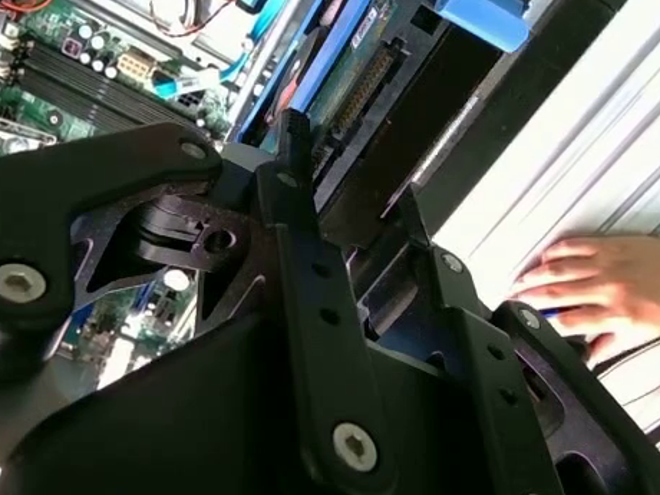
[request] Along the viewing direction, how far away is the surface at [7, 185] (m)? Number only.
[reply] 0.076
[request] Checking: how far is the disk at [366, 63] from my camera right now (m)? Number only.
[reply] 0.134
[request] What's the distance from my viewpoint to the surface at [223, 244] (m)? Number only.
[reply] 0.114
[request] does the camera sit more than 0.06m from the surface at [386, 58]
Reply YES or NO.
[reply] YES
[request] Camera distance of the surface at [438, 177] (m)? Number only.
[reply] 0.242
